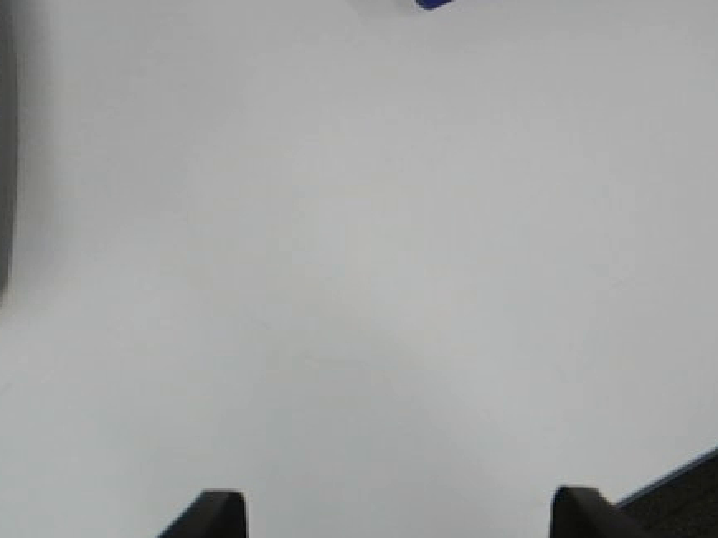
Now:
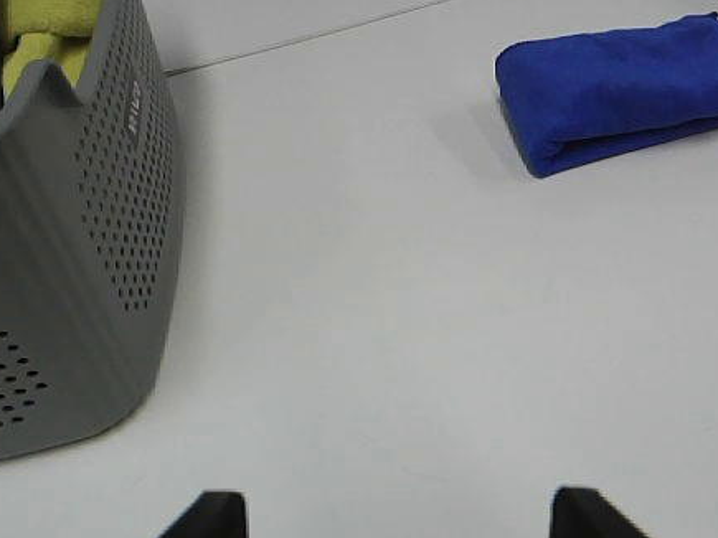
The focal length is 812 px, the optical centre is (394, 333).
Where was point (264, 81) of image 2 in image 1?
out of view
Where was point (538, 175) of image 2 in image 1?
[427, 6]
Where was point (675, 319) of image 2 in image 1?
[579, 170]
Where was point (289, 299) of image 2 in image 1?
[155, 168]
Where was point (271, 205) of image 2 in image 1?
[120, 52]
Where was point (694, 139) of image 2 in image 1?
out of view
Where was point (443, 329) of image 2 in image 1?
[334, 195]
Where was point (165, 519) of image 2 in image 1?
[43, 432]
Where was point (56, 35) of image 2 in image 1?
out of view
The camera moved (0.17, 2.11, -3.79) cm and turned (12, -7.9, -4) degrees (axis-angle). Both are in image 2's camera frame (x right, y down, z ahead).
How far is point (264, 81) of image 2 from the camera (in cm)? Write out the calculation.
Same point in image 1: out of view, so can't triangulate
Depth ≈ 66.7 cm
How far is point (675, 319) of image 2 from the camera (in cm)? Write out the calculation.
Same point in image 1: (579, 170)
Lens distortion: small
Without the rotation = (579, 170) rotated by (-12, 7.9, 4) degrees = (702, 357)
Parallax in y = 357 - 319 = 38 px
Pixels from centre = 357 - 333 = 24 px
Depth = (focal length * move down - pixels from centre * move ahead) / parallax = (812 * 2.11 - 24 * (-3.79)) / 38 = (1713.32 - (-90.96)) / 38 = 1804.28 / 38 = 47.5 cm
